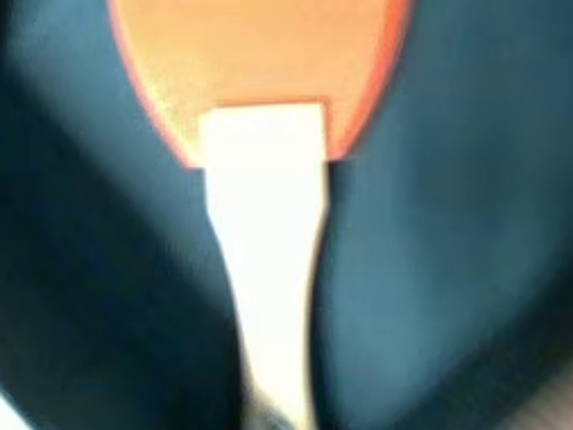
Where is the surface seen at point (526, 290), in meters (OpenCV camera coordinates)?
(0.083, 0.026, 0.256)

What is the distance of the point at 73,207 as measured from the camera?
0.260m

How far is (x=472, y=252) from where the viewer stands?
0.843 feet

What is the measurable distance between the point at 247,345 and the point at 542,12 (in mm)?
151

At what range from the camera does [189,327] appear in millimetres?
262

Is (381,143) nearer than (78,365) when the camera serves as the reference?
No

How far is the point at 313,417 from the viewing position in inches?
10.05

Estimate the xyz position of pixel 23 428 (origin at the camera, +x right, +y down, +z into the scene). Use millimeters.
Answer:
(-65, 53, 186)

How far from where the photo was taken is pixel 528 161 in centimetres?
25.4

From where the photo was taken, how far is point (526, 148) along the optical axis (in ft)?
0.833

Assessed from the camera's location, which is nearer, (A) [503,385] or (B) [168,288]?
(A) [503,385]

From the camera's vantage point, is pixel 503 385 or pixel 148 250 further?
pixel 148 250

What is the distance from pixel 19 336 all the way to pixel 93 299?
0.171ft

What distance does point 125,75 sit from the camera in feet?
0.845

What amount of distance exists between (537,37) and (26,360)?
193 mm

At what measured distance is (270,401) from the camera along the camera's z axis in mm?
246

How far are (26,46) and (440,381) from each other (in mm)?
187

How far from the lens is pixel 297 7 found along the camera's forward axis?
24.4 centimetres

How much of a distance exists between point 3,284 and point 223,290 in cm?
7.4

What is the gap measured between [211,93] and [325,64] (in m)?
0.039

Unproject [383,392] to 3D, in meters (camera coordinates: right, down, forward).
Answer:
(0.034, 0.062, 0.260)
